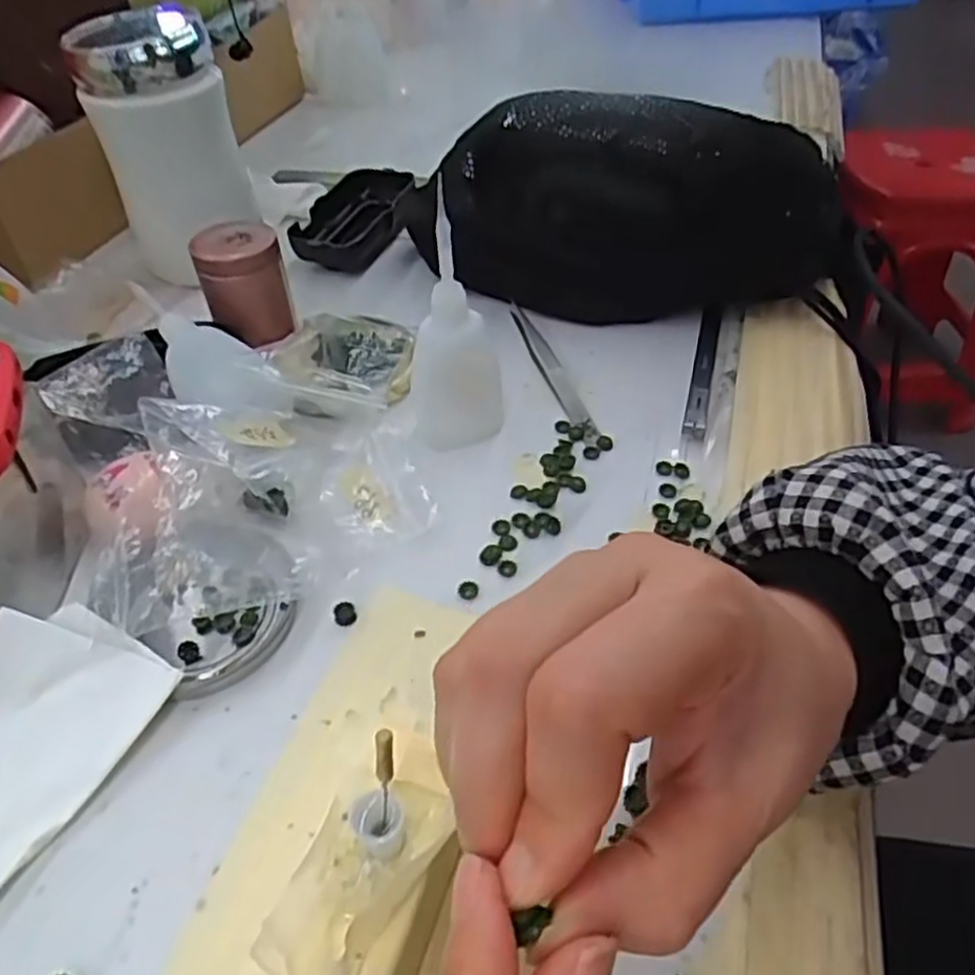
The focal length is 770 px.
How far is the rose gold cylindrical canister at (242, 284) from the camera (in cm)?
42.7
